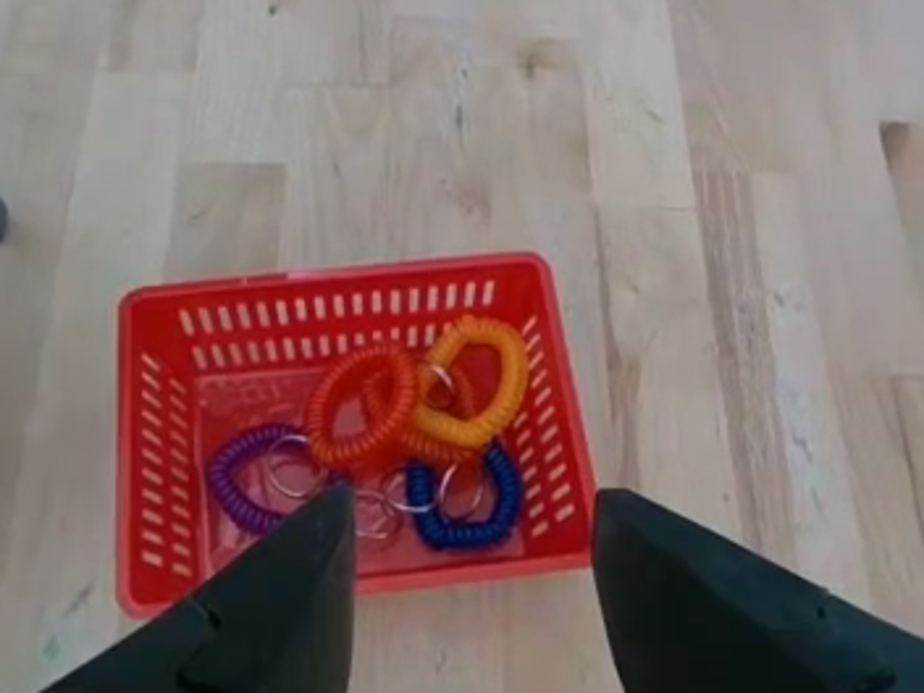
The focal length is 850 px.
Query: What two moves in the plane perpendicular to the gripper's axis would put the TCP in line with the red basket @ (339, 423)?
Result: 3.5cm to the left, 7.9cm down
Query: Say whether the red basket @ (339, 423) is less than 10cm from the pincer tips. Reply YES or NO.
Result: NO
